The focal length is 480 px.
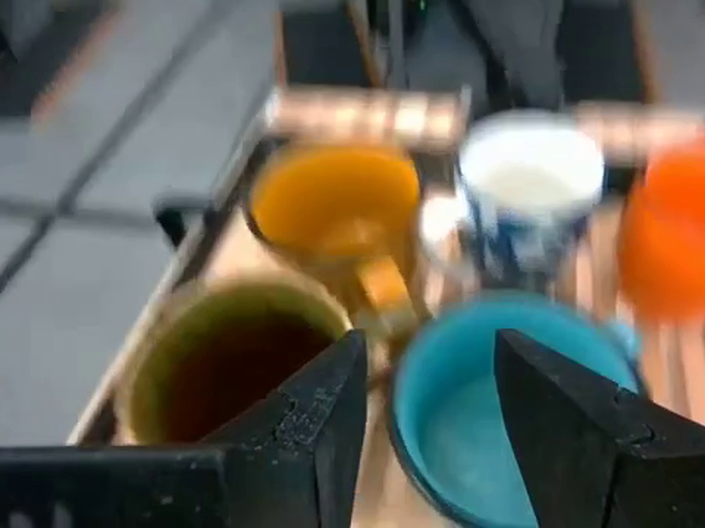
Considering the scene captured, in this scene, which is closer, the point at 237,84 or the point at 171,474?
the point at 171,474

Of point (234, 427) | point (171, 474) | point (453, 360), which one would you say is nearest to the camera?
point (171, 474)

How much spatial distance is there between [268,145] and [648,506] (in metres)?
0.738

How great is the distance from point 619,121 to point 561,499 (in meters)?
0.713

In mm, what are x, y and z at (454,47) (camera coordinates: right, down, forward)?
(532, -1123, 2431)

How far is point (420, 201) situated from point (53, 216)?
2331mm

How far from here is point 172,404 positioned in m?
0.225

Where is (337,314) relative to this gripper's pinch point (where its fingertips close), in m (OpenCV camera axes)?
(-0.025, 0.003, 0.108)

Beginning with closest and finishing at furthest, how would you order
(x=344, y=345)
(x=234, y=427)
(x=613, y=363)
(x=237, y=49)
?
(x=234, y=427) → (x=344, y=345) → (x=613, y=363) → (x=237, y=49)

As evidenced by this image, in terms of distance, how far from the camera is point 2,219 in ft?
7.263

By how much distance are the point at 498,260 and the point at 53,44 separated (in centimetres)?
384.6

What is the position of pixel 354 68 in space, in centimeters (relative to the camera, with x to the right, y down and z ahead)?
(1.6, -103.4, 251.7)

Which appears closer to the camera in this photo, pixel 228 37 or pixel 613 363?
pixel 613 363

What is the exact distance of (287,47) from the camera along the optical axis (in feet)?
9.069

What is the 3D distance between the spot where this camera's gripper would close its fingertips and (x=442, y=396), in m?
0.131

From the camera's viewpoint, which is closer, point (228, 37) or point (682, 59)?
point (682, 59)

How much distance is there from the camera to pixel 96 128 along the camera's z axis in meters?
2.561

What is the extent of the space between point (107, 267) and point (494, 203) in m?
1.963

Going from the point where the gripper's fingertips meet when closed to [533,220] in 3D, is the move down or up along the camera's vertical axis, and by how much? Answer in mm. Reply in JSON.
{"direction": "up", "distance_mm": 43}

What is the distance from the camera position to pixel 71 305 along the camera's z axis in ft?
5.990

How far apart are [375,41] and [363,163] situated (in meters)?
2.613

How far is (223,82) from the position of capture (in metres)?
2.663

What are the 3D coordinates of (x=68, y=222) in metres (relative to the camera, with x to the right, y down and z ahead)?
(-1.220, -0.180, 2.133)

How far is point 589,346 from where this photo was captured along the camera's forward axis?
21.1cm

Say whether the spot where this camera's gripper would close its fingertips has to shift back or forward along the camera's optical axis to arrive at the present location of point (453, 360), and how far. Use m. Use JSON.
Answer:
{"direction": "forward", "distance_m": 0.123}

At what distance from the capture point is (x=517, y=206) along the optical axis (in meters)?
0.244

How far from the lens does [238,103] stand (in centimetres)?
250.7
